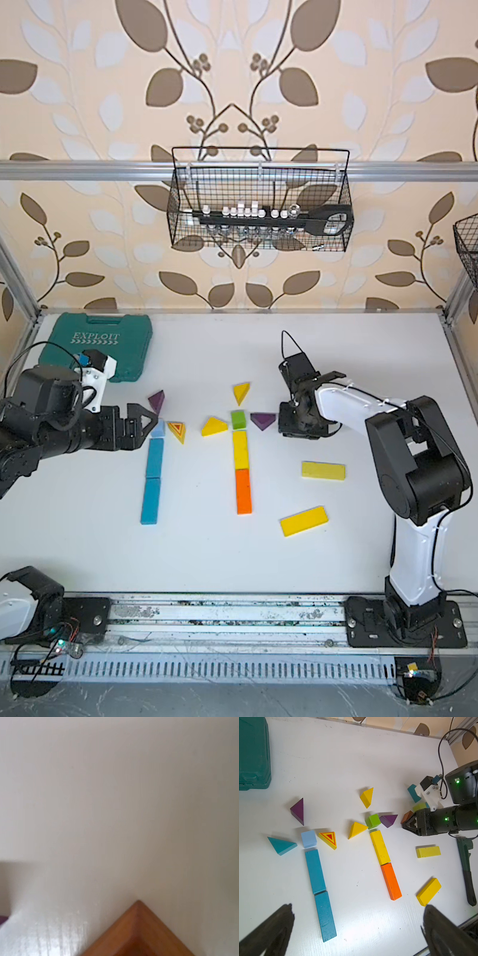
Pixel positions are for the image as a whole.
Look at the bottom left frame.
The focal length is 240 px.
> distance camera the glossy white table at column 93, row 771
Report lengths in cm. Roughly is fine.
9 centimetres
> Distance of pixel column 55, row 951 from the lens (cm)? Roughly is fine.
10 centimetres
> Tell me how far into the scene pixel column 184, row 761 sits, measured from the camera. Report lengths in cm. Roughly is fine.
9 centimetres
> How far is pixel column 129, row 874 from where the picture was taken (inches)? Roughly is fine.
4 inches
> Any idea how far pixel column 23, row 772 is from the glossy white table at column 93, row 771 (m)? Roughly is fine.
0.03 metres
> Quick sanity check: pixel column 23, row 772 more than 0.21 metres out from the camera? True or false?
False
